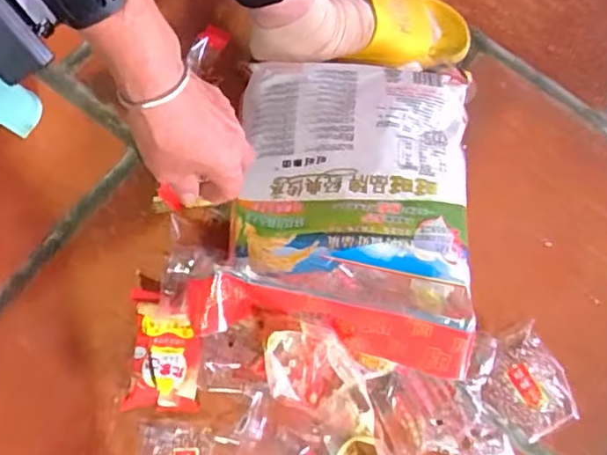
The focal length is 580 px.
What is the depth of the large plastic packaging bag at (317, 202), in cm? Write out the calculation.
Edge pixels: (364, 64), (366, 355)
True size ~ 27.9 cm
Apparent size = sqrt((366 - 364)**2 + (355 - 64)**2) = 291 px
Distance = focal length * true size / apparent size = 580 * 27.9 / 291 = 55.6 cm
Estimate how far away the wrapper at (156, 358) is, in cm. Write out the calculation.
Edge pixels: (139, 289), (124, 411)
True size ~ 11.4 cm
Apparent size = sqrt((139 - 124)**2 + (411 - 289)**2) = 123 px
Distance = focal length * true size / apparent size = 580 * 11.4 / 123 = 53.8 cm
